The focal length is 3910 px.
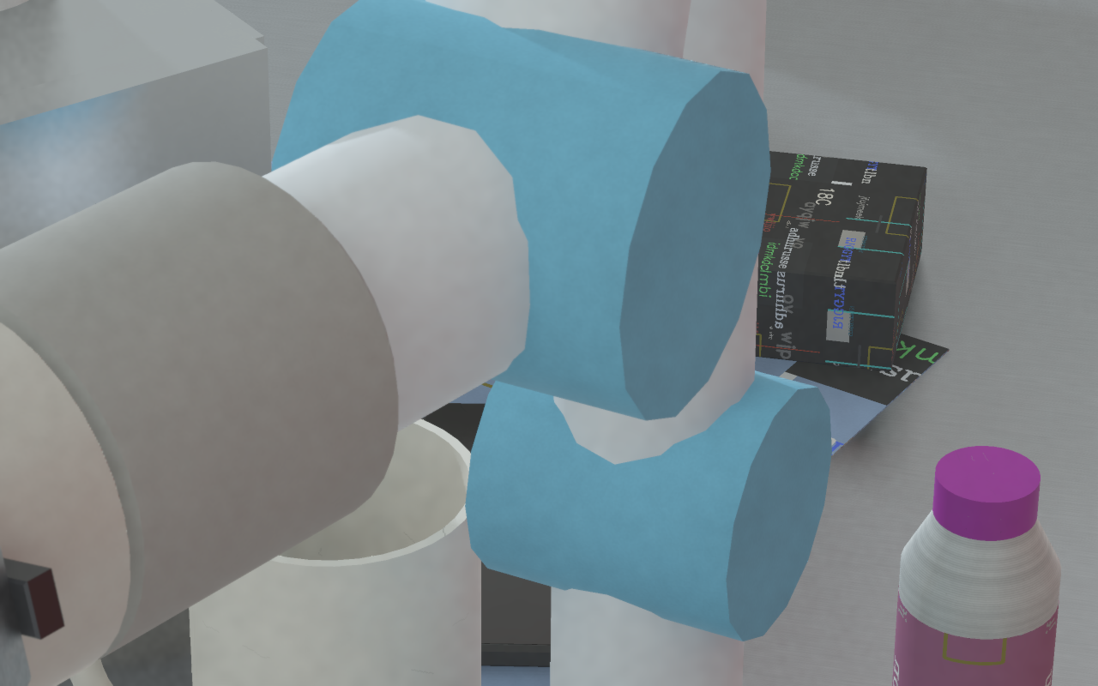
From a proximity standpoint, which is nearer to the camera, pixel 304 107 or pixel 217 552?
pixel 217 552

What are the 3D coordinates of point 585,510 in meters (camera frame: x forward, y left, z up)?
(0.981, -0.009, -0.042)

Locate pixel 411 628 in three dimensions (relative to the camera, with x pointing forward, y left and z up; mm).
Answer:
(1080, 38, -79)

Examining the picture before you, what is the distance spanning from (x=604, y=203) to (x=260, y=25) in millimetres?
907

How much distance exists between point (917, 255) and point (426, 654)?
384mm

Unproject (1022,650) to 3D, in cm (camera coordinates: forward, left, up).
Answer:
(112.3, -13.6, -8.8)

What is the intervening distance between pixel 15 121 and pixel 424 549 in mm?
161

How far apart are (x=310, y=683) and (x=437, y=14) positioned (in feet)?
1.26

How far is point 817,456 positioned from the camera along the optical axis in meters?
1.01

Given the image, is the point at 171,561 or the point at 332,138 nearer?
the point at 171,561

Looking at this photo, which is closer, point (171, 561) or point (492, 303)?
point (171, 561)

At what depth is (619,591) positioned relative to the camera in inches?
38.99

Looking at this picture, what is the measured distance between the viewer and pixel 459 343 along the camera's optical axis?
692 millimetres

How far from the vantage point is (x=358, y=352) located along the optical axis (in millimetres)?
661

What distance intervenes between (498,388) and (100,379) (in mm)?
372

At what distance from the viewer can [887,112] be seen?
1.53 m

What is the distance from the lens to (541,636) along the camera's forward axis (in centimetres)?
120.6

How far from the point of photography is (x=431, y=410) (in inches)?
27.87

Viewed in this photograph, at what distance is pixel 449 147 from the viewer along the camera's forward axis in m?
0.70

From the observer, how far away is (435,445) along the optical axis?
1.12 metres

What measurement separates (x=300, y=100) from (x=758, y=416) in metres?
0.28
